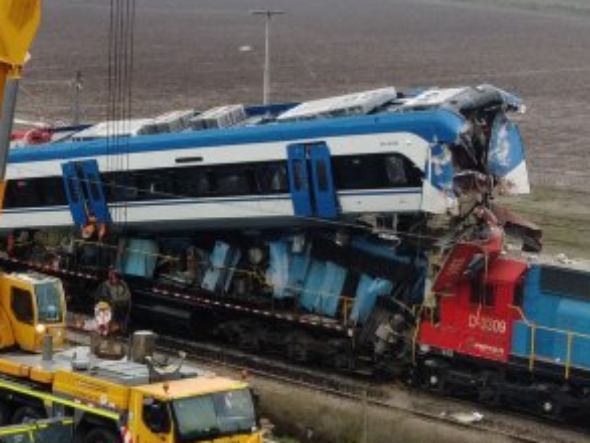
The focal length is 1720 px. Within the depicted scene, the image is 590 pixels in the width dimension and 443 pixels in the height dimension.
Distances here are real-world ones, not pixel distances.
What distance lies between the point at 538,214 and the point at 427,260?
23.8m

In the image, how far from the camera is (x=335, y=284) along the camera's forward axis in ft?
129

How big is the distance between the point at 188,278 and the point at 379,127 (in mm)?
7698

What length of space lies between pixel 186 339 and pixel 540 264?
10092 millimetres

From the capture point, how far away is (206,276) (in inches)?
1634

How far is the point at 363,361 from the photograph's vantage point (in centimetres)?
3907

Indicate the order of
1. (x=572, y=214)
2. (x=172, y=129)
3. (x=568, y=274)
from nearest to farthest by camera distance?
(x=568, y=274), (x=172, y=129), (x=572, y=214)

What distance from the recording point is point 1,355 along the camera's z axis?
103 feet

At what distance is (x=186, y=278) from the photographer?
41988 mm

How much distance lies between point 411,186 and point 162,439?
34.3 ft

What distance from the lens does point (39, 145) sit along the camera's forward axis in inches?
1699

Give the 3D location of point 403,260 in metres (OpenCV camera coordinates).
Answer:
(2.39, 0.87, 38.08)

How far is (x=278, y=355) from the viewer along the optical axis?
40.5 metres

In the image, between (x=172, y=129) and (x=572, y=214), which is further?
(x=572, y=214)

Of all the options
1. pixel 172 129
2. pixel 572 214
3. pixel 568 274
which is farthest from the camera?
pixel 572 214

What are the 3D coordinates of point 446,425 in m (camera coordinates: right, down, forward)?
(3.00, 4.07, 34.36)

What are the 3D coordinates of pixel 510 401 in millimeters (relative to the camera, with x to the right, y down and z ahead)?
(4486, 3758, 36041)

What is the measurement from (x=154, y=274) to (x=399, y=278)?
725 cm

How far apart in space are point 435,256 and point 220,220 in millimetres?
5596

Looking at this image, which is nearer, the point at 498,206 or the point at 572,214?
the point at 498,206

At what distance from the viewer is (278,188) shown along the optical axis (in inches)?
1523

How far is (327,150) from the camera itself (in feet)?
124

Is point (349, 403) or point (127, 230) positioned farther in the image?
point (127, 230)
